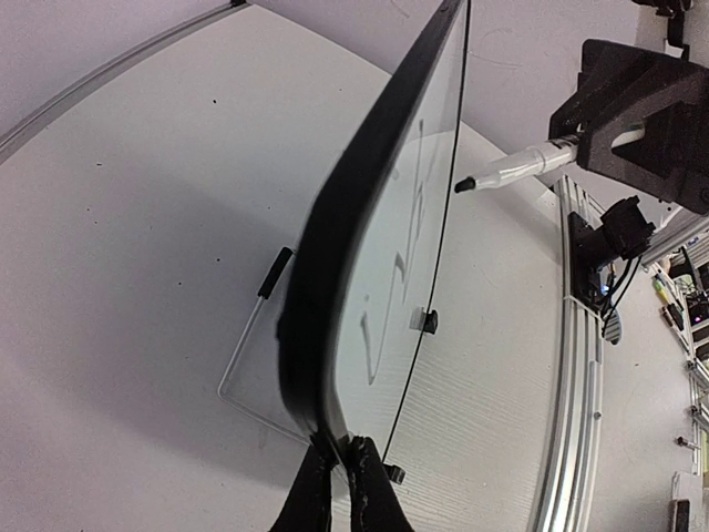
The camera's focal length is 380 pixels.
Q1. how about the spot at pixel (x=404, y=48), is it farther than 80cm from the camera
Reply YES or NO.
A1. NO.

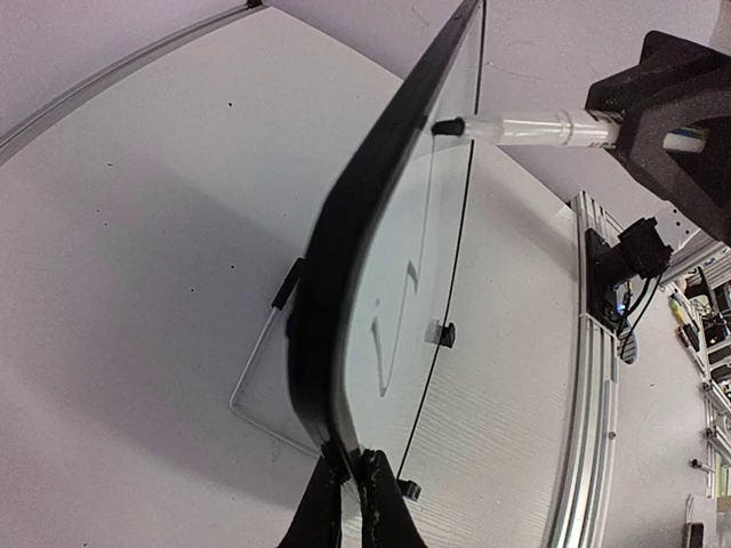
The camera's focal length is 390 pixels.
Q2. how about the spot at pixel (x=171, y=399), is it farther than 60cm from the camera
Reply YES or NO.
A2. NO.

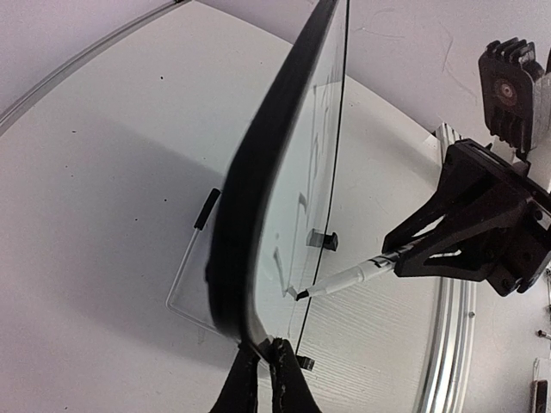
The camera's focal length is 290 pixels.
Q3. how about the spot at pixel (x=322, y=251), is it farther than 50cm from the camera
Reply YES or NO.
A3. NO.

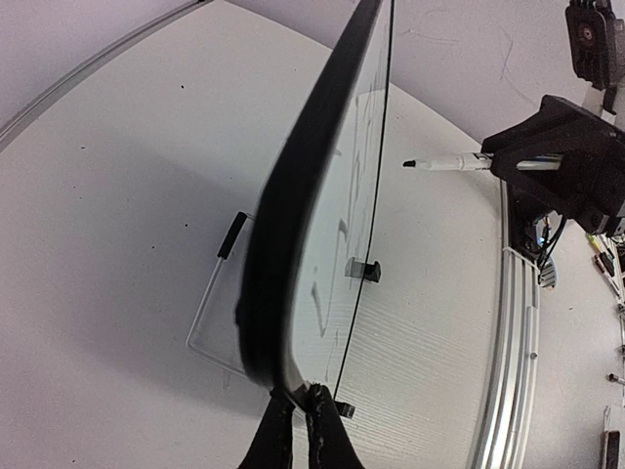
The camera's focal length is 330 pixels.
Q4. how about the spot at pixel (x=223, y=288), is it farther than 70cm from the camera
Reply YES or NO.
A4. NO.

